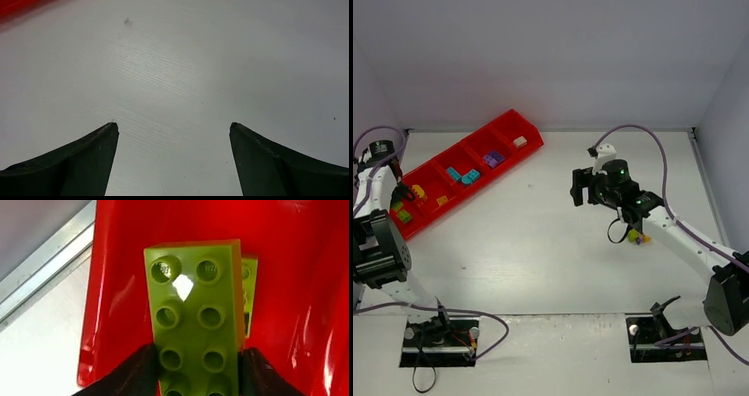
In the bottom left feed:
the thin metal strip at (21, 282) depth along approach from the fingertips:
111 mm
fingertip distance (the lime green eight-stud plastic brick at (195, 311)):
23 mm
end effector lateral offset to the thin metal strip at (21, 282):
Left: 135 mm
